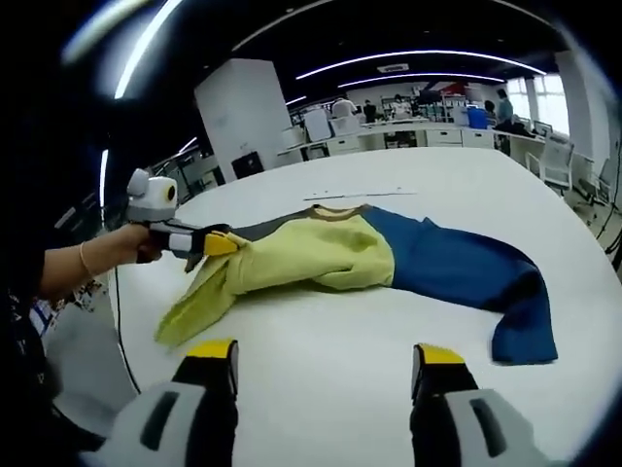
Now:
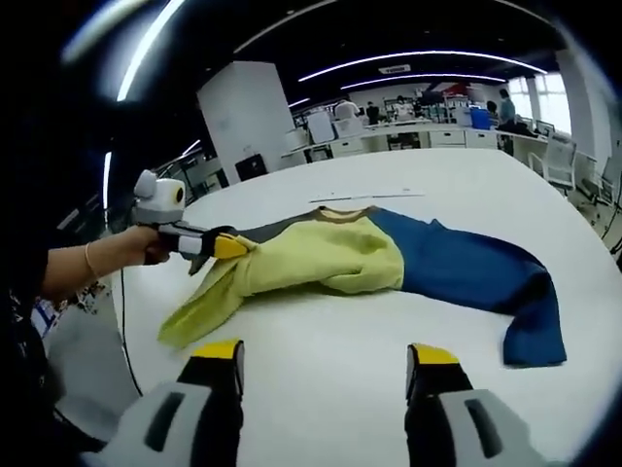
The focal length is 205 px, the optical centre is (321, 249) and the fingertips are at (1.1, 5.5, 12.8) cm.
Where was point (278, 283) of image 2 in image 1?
[271, 281]
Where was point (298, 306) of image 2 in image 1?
[291, 304]
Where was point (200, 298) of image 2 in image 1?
[193, 295]
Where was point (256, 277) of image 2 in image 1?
[249, 275]
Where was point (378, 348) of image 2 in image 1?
[369, 345]
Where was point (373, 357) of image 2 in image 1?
[364, 353]
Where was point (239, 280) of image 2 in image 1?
[232, 278]
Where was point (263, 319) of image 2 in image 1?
[257, 317]
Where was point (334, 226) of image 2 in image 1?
[327, 223]
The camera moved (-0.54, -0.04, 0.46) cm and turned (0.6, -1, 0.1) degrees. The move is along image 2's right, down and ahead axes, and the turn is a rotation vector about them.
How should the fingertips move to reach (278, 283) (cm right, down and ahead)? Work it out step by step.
In image 1: (271, 281)
Lens distortion: small
Corrected for the turn = (271, 281) rotated by (-0.6, 1, -0.1) degrees = (275, 283)
Shift in x = 275 - 278 = -3 px, too small to triangulate
Estimated depth ~ 25.3 cm
Right of the camera = (x - centre x) * depth / focal length = (278 - 321) * 25.3 / 205 = -5.3 cm
Down from the camera = (y - centre y) * depth / focal length = (283 - 249) * 25.3 / 205 = 4.2 cm
Offset = (right, down, depth) - fingertips = (-5.3, 4.2, 25.3) - (1.1, 5.5, 12.8) = (-6.4, -1.3, 12.5) cm
Would the fingertips close on that exact spot? no
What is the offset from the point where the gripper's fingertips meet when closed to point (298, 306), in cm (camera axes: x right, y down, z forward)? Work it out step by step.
In image 1: (291, 304)
Lens distortion: small
Corrected for the turn = (291, 304) rotated by (-0.6, 1, -0.1) degrees = (295, 306)
Shift in x = 295 - 298 = -3 px, too small to triangulate
Estimated depth ~ 24.2 cm
Right of the camera ~ -2.7 cm
Down from the camera ~ 7.0 cm
Offset = (right, down, depth) - fingertips = (-2.7, 7.0, 24.2) - (1.1, 5.5, 12.8) = (-3.8, 1.5, 11.4) cm
Would the fingertips close on that exact spot? no
